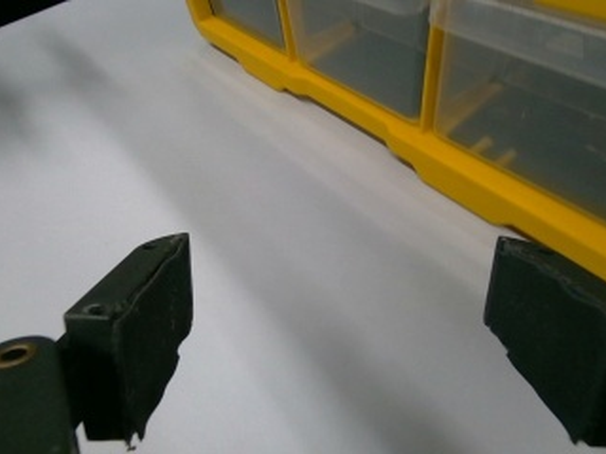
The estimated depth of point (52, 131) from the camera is 33.9 centimetres.
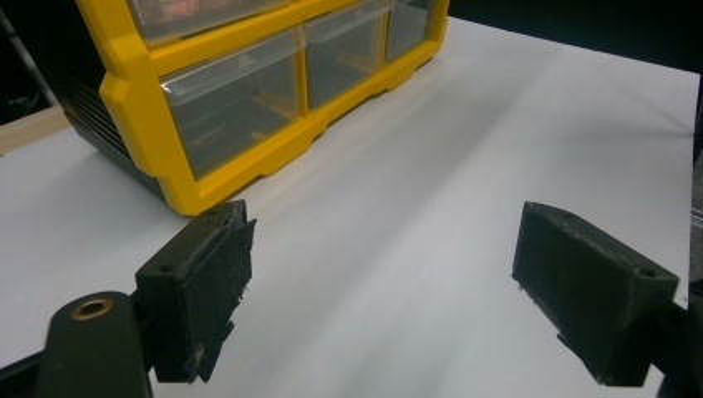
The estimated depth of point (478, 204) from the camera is 28.9 centimetres.
